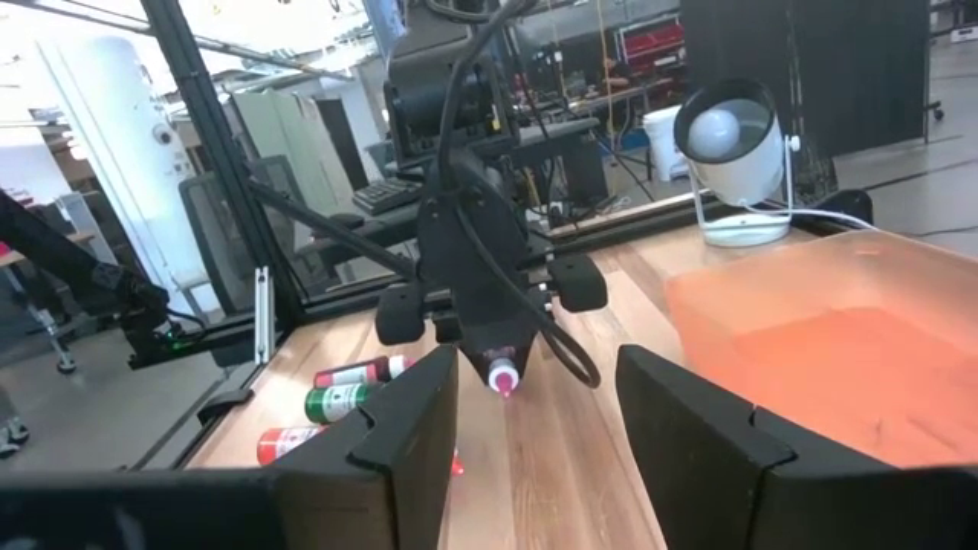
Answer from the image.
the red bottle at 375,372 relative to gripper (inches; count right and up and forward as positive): [-4.9, -7.8, 12.8]
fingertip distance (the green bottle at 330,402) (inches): 15.7
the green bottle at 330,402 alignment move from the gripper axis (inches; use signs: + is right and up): [-6.3, -8.4]
